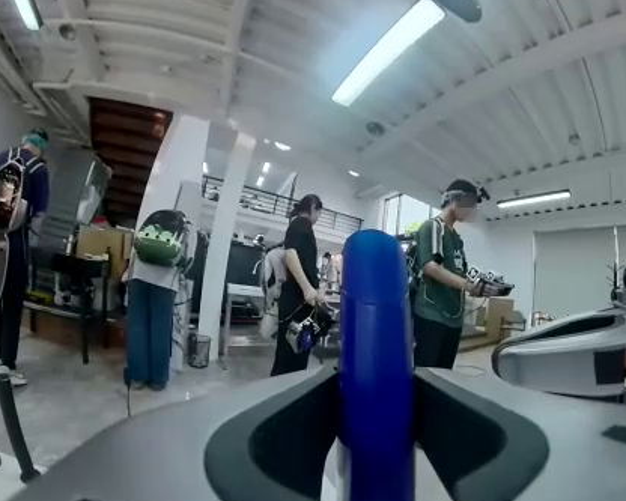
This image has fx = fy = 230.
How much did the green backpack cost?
Can't tell from the photo.
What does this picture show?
A wide-angle view of a bright, white-walled workshop where several people wearing backpacks stand around, with a gripper holding a blue rounded object in the foreground.
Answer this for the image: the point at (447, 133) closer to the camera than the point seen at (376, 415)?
No.
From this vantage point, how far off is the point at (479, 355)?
286 centimeters.
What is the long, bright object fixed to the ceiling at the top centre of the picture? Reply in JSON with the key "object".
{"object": "ceiling light"}
